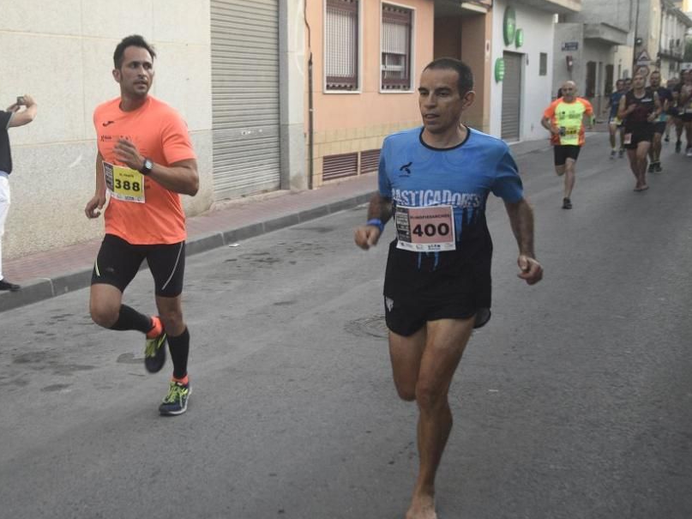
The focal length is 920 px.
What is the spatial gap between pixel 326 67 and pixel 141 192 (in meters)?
12.7

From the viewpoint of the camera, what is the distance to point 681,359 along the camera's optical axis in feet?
18.8

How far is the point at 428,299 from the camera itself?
356cm

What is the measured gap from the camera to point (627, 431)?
450 cm

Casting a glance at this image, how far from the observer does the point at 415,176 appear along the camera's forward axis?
142 inches

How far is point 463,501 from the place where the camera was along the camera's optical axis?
371 centimetres

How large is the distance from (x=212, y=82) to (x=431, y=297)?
10.6 m

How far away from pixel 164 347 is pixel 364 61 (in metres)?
14.0

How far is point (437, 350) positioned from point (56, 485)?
1.74 metres

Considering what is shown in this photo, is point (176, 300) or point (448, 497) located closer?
point (448, 497)

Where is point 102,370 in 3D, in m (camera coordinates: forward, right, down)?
(5.70, -1.53, 0.69)

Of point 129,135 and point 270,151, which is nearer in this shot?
point 129,135

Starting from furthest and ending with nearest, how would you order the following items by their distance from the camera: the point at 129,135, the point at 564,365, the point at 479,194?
the point at 564,365 > the point at 129,135 > the point at 479,194

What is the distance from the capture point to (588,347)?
6.00 metres

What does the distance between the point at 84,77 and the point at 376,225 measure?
7.61m

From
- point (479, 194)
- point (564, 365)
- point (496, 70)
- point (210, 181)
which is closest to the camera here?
point (479, 194)

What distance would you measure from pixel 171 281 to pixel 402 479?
159 centimetres

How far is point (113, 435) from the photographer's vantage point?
4501 millimetres

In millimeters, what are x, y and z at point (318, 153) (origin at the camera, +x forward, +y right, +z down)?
(16714, -502, -1924)

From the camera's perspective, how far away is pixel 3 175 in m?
7.68

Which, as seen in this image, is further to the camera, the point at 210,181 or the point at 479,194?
the point at 210,181

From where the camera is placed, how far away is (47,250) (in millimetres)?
10034

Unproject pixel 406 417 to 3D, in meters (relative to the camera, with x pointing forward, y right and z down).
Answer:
(4.70, 0.31, 0.81)
